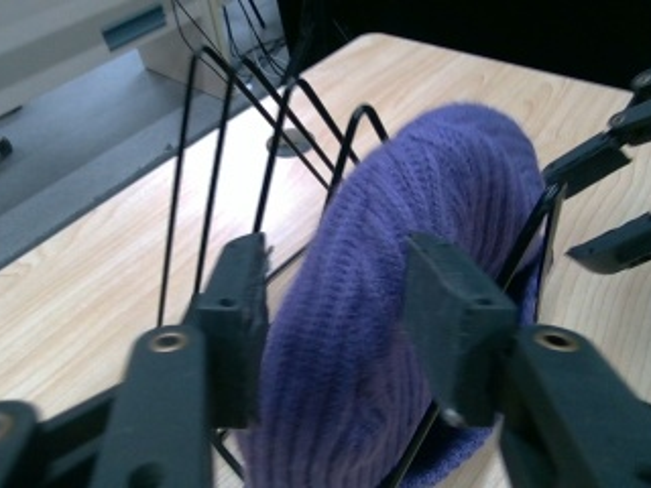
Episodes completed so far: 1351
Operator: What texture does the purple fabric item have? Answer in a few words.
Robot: Ribbed knit
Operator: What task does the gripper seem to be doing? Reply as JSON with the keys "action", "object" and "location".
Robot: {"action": "placing or removing", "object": "purple knit item", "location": "black wire rack"}
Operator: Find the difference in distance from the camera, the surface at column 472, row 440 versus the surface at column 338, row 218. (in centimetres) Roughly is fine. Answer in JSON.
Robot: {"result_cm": 7}
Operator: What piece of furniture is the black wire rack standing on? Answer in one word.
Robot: Table
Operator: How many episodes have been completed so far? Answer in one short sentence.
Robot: So far, 1351 episodes have been completed.
